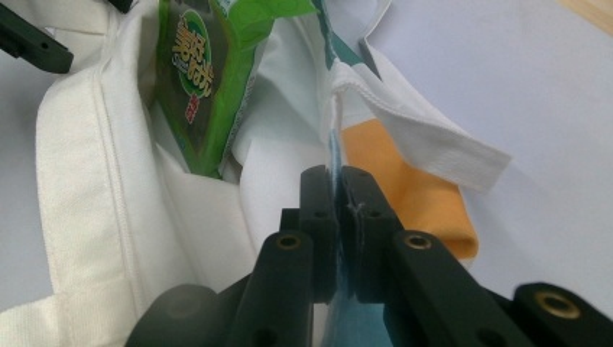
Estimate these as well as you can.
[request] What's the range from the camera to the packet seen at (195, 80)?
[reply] It's about 18.8 cm away.
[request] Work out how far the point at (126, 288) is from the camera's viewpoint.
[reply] 12.0 cm or so.
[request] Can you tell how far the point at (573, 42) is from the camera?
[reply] About 25.4 cm.
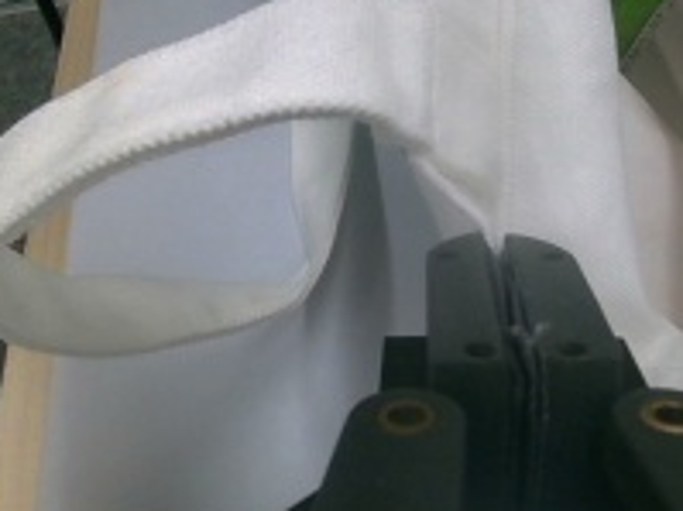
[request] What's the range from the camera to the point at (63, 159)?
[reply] It's about 9.9 cm away.
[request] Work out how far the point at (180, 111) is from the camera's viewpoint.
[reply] 9.6 cm or so.
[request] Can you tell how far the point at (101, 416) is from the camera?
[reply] About 21.8 cm.
